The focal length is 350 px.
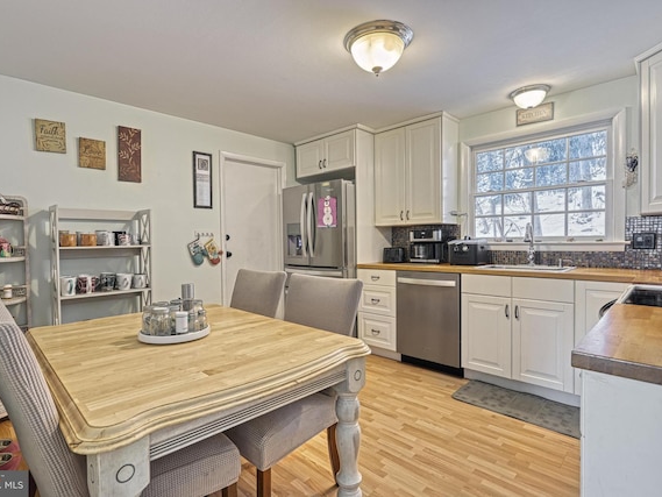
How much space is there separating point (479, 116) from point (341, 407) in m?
2.94

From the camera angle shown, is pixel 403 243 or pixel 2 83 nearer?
pixel 2 83

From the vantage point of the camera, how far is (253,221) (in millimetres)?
3818

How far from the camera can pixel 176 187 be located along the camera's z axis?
3.15m

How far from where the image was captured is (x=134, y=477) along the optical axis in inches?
29.4

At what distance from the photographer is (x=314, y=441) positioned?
6.55ft

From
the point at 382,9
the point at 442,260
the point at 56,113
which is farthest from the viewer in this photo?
the point at 442,260

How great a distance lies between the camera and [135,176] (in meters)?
2.89

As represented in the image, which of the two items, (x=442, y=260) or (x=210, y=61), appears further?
(x=442, y=260)

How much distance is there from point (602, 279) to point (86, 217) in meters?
3.53

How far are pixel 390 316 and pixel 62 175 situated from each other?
2.85m

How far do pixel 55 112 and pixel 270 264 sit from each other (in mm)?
2289

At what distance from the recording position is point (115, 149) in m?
2.79

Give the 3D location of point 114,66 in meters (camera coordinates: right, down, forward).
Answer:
(-1.38, -1.16, 2.21)

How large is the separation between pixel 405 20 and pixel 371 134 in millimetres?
1812

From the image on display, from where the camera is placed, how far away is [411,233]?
358 cm

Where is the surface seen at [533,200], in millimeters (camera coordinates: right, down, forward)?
(1719, -407, 3069)

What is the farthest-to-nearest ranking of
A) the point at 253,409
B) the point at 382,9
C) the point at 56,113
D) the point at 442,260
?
the point at 442,260
the point at 56,113
the point at 382,9
the point at 253,409

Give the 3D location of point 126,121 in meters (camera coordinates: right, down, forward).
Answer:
(-1.68, -1.04, 2.84)

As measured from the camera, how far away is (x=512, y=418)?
2.24 m

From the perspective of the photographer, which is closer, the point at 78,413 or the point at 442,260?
the point at 78,413

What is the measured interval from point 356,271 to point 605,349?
2711mm

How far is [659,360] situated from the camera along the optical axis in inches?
28.8
